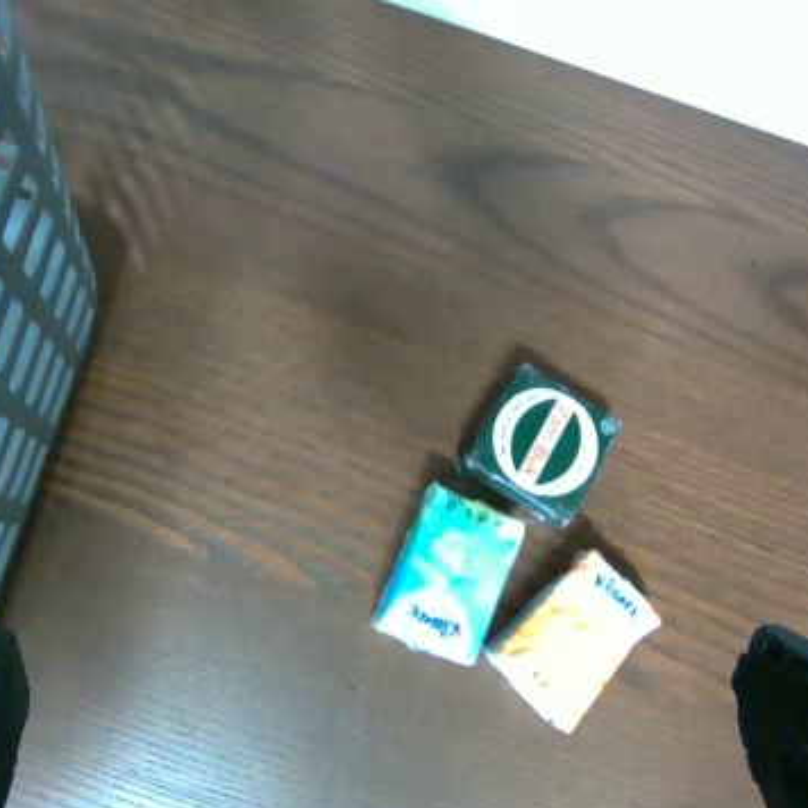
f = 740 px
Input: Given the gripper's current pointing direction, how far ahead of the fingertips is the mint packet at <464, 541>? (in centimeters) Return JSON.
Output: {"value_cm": 22.0}
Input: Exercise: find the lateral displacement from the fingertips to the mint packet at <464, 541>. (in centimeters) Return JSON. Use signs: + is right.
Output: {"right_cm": 4.3}
